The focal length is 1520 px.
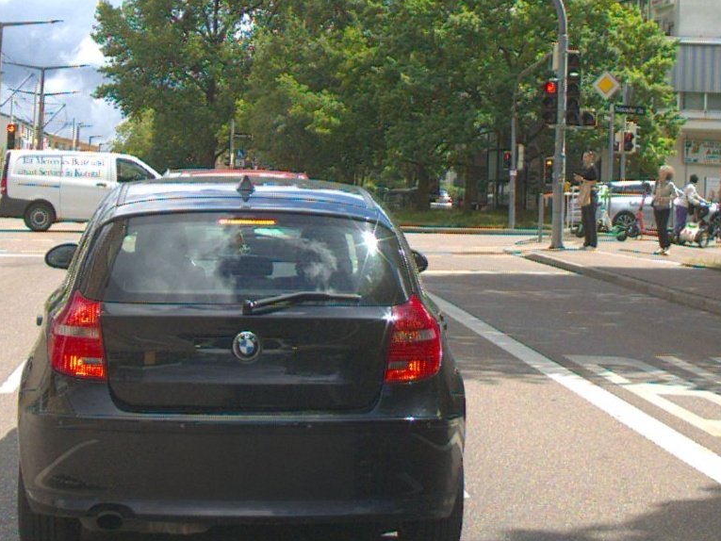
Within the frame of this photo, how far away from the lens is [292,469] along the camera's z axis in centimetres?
526

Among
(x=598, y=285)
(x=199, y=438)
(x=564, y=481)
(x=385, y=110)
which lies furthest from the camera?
(x=385, y=110)

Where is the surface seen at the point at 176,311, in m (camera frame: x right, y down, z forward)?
(-0.63, 0.13, 5.23)

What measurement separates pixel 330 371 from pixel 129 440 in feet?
2.39

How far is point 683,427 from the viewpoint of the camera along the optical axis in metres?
9.43

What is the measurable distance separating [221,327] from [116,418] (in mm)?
478

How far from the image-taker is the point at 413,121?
65.7m

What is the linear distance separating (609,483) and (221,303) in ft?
9.78

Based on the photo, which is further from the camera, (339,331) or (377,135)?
(377,135)

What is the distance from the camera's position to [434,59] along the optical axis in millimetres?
57802

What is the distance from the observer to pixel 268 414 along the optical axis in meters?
5.20

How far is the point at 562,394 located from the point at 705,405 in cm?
95

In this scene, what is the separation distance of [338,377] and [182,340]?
564 mm

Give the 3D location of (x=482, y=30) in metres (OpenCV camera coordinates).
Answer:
(4.57, -8.58, 56.94)

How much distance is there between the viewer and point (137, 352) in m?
5.42

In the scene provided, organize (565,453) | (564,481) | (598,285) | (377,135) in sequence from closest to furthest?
1. (564,481)
2. (565,453)
3. (598,285)
4. (377,135)

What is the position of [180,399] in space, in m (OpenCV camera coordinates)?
(-0.62, 0.42, 5.27)

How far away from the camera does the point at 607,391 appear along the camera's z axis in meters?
10.8

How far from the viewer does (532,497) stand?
7.26 meters

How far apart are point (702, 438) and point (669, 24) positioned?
56.8m

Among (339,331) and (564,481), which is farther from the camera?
(564,481)

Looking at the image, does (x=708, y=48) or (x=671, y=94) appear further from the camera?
(x=708, y=48)

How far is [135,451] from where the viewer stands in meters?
5.30
